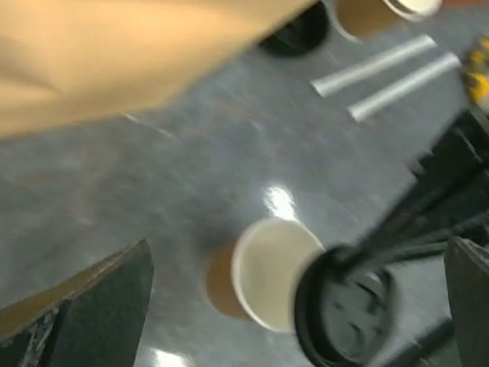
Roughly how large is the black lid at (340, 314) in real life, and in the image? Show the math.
True span ≈ 6.8 cm
Endpoints: (313, 363), (364, 273)
Span in the image = √((364 - 313)² + (363 - 273)²) = 103 px
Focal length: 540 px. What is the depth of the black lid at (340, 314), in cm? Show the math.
Distance = focal length × true span / span in the image = 540 × 6.8 / 103 = 35.7 cm
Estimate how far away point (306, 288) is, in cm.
35.0
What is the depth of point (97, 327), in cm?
11.2
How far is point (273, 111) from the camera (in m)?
0.56
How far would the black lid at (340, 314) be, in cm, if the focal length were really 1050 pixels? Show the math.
Distance = focal length × true span / span in the image = 1050 × 6.8 / 103 = 69.3 cm
